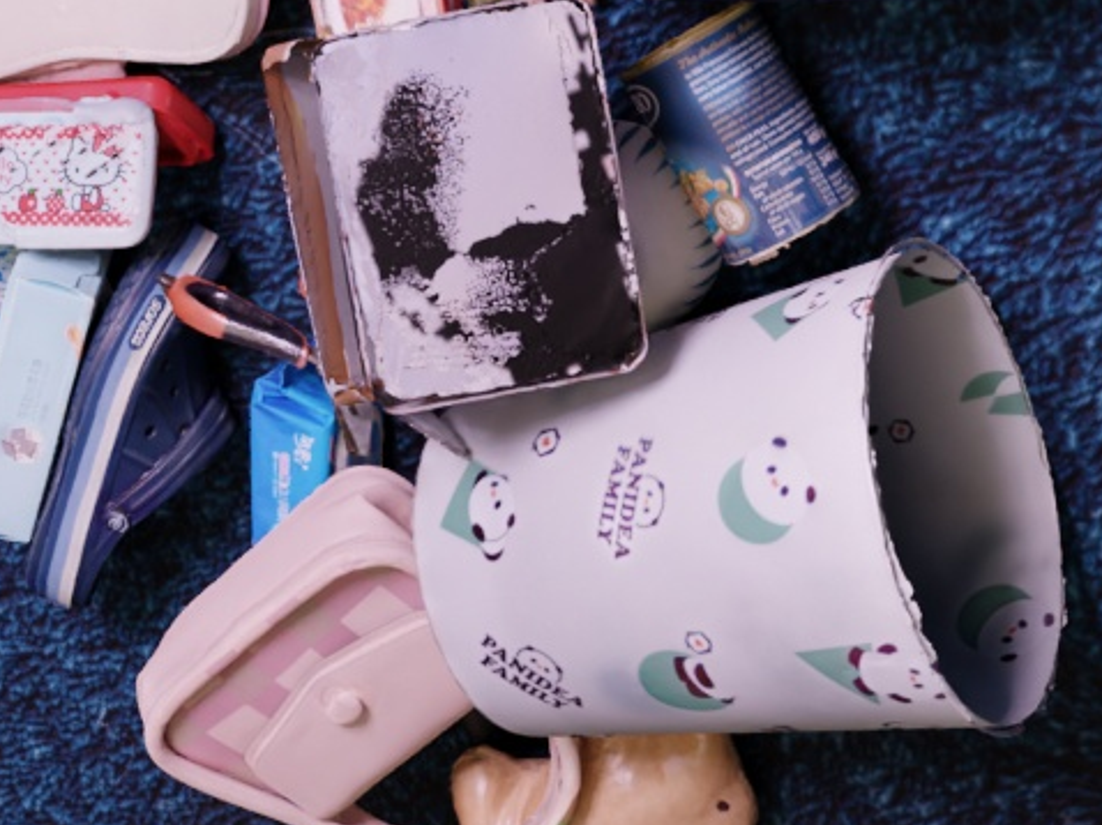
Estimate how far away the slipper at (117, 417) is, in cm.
121.9
